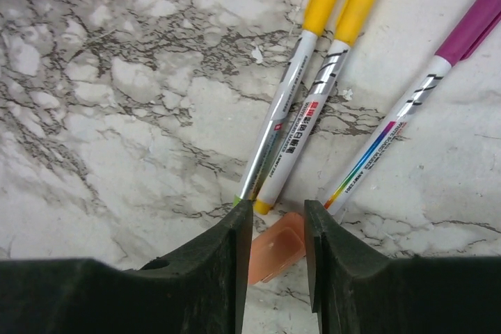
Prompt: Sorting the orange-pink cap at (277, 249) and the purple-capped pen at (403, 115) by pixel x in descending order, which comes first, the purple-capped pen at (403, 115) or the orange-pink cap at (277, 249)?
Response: the purple-capped pen

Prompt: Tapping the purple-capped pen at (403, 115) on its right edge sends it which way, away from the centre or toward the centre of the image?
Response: toward the centre

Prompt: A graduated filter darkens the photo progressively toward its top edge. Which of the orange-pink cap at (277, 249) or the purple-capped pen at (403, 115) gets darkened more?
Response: the purple-capped pen

